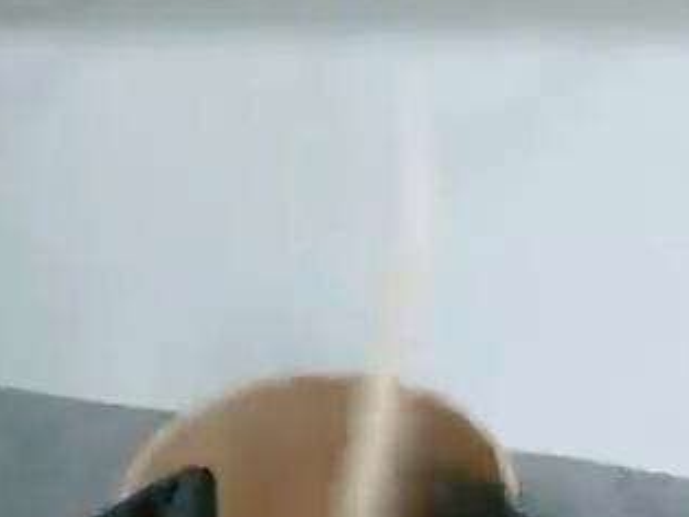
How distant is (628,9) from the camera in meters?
0.379

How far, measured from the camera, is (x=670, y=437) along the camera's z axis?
444 mm

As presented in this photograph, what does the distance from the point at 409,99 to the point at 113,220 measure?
0.163 m

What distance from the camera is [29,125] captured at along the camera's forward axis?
47.3 centimetres

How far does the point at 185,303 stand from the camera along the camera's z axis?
19.34 inches

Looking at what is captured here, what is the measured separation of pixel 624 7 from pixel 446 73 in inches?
2.77

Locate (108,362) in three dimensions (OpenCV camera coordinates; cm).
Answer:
(-12.6, 5.6, 52.0)

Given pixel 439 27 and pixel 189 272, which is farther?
pixel 189 272

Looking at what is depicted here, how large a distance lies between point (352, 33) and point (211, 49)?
2.52 inches

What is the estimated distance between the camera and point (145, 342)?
50.8cm

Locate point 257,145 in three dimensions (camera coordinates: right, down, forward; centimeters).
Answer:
(-3.9, -5.1, 44.5)

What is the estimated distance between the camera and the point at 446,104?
0.413 meters

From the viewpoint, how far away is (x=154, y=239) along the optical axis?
48.1 cm

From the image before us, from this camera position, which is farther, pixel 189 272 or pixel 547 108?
pixel 189 272

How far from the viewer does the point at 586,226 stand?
16.42 inches

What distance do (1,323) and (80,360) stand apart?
0.160 feet
